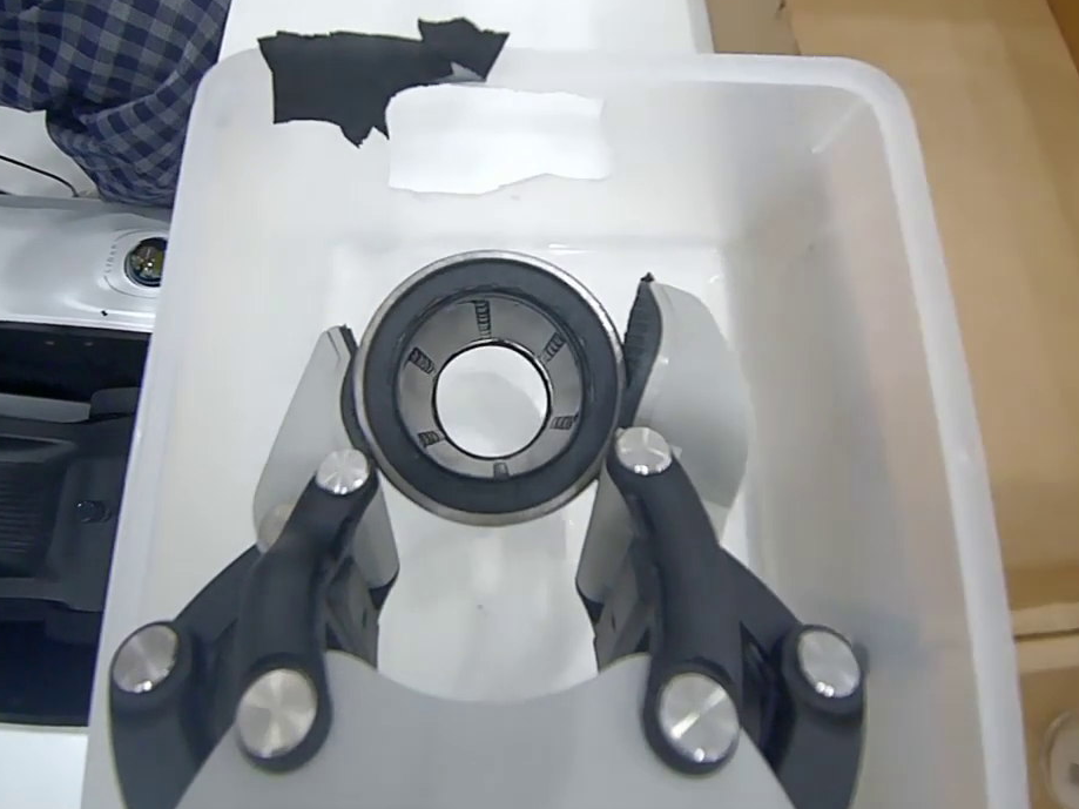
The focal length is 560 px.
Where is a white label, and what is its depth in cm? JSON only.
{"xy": [497, 136], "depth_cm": 17.8}
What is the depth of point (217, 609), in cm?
7.7
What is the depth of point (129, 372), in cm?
52.6
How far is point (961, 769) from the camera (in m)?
0.113
